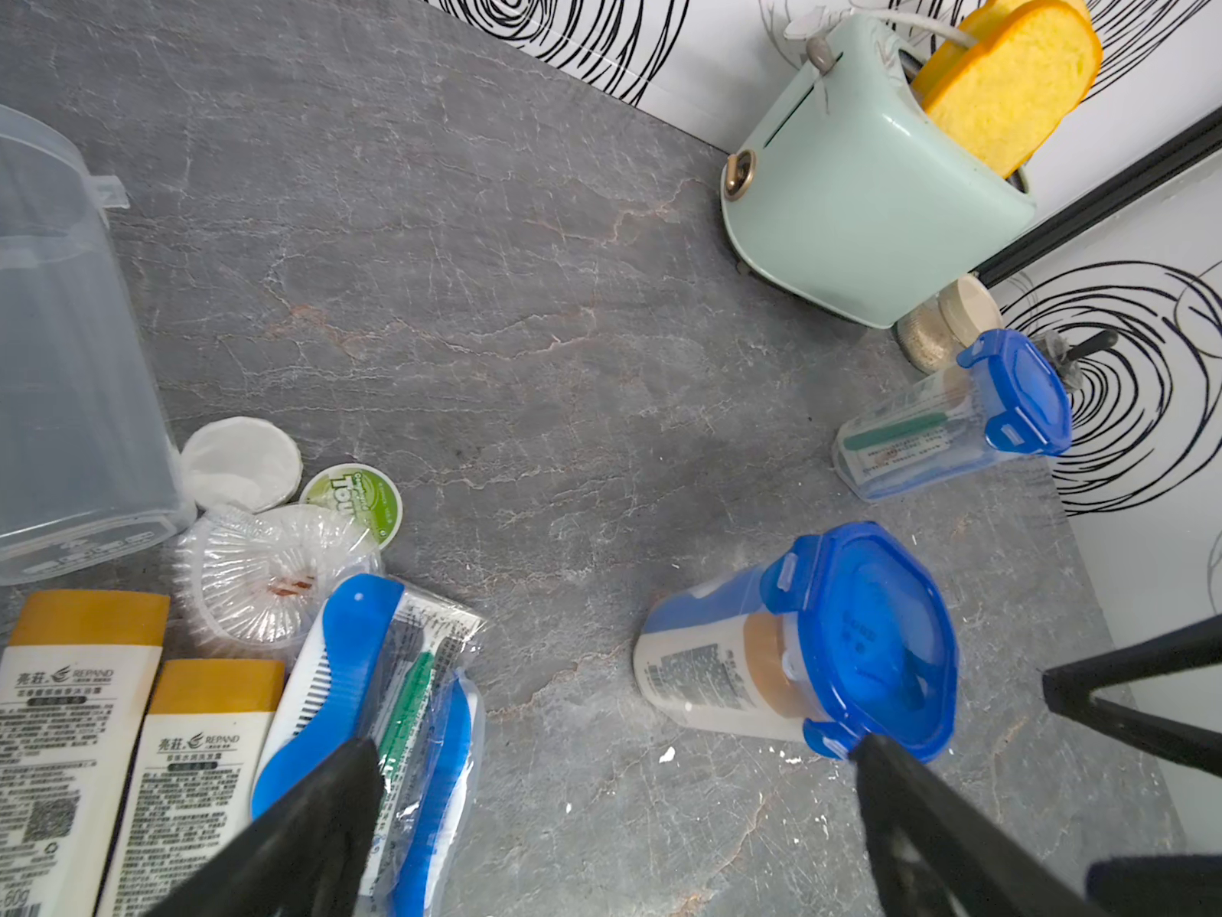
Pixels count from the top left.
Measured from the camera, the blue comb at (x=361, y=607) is 227 mm away.
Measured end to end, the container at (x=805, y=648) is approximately 153 mm.
